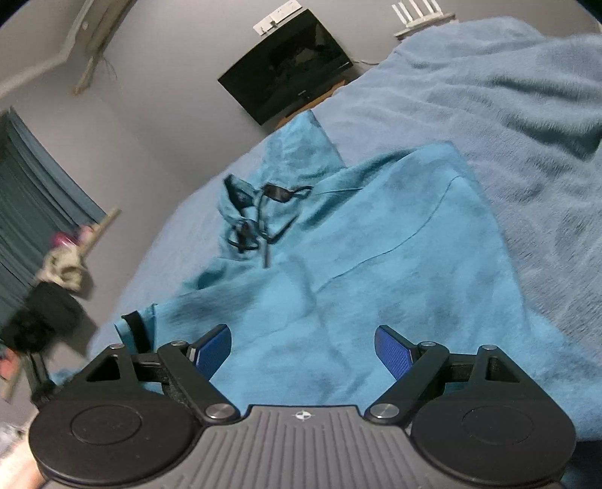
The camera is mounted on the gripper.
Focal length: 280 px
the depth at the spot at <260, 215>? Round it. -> 0.5 m.
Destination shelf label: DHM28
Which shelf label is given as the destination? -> The destination shelf label is DHM28.
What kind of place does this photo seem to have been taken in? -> It seems to be a bedroom, with a bed covered in a greyish-blue blanket.
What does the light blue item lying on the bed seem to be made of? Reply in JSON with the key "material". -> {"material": "fabric"}
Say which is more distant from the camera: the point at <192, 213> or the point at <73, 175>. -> The point at <73, 175>.
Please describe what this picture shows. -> A black two-jaw gripper with blue pads is held over a light blue cloth item with dark cords, with a wall-mounted screen and a curtain in the background.
